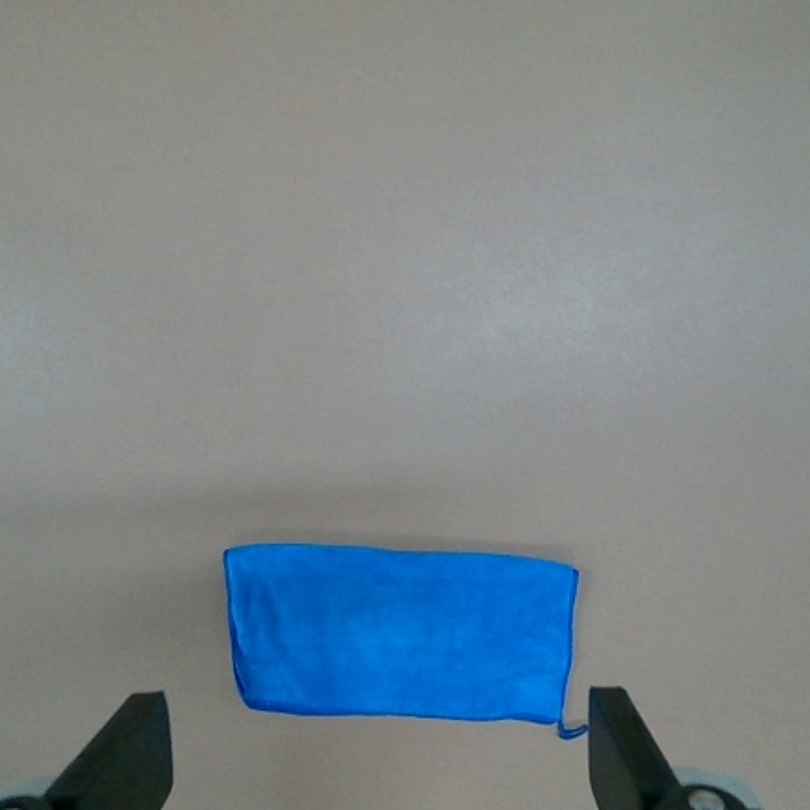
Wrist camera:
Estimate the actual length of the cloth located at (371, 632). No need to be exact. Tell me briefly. Measured end to end, the cloth located at (371, 632) is approximately 29 cm.
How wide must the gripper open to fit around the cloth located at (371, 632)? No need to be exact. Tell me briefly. The width across the cloth located at (371, 632) works out to 14 cm.
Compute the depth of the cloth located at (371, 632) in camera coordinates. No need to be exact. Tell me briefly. The distance from the camera to the cloth located at (371, 632) is 62 cm.
